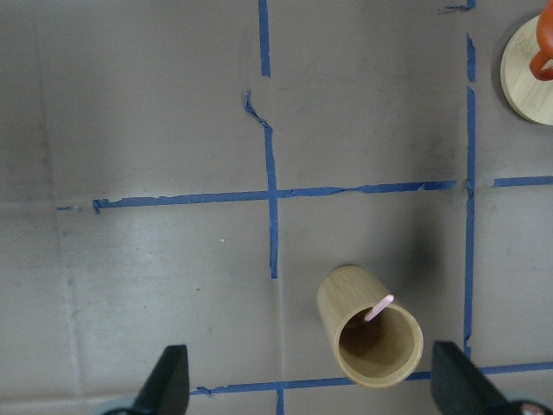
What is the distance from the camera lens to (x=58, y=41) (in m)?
0.438

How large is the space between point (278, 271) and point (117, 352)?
0.719ft

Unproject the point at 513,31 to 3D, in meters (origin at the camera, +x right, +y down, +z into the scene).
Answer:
(0.266, -0.199, 0.456)

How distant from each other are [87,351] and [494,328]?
0.503 metres

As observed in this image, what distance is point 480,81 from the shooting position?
1.514 ft

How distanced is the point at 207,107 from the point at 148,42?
3.75 inches

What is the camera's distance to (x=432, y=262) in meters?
0.485

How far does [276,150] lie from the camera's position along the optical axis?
0.462m

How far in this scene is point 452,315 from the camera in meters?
0.495

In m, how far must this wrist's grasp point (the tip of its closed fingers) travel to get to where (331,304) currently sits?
0.255

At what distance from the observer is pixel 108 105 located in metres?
0.449

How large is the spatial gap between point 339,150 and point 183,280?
0.785 ft

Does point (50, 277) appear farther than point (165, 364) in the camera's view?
Yes

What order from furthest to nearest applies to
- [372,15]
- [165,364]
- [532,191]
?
[532,191] → [372,15] → [165,364]

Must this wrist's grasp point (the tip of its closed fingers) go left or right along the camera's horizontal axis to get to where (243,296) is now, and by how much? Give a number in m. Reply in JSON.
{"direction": "left", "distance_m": 0.057}

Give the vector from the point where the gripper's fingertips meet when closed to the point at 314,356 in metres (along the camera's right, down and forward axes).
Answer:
(0.030, 0.128, 0.335)

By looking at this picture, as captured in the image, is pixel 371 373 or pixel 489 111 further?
pixel 489 111

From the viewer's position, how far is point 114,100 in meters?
0.448

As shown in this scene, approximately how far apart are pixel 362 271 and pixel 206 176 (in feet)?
0.690

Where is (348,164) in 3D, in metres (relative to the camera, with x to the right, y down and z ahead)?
(0.078, -0.047, 0.467)

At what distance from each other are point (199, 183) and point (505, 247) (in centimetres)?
37.7

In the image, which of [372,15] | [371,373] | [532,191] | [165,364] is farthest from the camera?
[532,191]

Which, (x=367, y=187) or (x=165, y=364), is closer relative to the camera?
(x=165, y=364)

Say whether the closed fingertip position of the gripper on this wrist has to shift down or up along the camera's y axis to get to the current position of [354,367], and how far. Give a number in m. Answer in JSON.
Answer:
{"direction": "down", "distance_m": 0.095}

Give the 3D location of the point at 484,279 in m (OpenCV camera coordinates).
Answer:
(0.249, 0.092, 0.491)

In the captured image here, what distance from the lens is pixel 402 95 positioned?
46.0 cm

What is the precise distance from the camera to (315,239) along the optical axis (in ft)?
1.563
